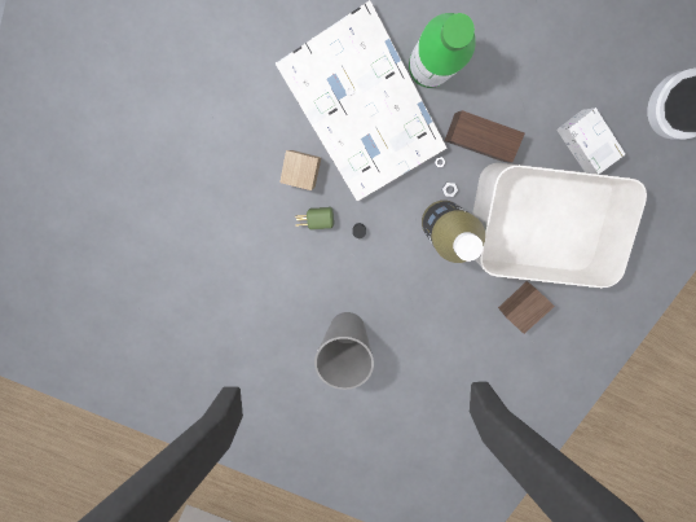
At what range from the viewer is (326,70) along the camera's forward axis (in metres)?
0.514

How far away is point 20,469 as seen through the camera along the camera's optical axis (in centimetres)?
171.7

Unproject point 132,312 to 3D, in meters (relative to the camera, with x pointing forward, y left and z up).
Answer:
(0.654, 0.344, -0.083)

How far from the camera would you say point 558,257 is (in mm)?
594

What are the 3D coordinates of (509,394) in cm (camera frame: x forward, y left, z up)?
(66.8, -27.4, -22.6)

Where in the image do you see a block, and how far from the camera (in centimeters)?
(300, 170), 53.4 centimeters

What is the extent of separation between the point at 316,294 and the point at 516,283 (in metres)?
0.315

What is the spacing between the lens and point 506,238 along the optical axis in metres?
0.589

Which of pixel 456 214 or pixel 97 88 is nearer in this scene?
pixel 456 214

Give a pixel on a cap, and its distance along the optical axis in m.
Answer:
(358, 231), 0.580 m

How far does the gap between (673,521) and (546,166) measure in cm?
199.4

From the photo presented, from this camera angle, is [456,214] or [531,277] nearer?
[456,214]

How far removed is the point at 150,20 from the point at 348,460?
2.458 feet

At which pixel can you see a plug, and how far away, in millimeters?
(318, 218), 564 millimeters

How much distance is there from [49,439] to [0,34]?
168.8 cm

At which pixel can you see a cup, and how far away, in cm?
(344, 355), 62.0 cm

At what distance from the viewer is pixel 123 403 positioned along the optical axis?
70.3 cm

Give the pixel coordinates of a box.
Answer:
(377,106)

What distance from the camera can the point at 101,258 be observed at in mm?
629

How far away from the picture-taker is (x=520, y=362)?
25.58 inches

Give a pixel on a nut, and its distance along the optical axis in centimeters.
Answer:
[453, 192], 56.6 centimeters

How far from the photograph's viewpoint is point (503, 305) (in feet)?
2.020
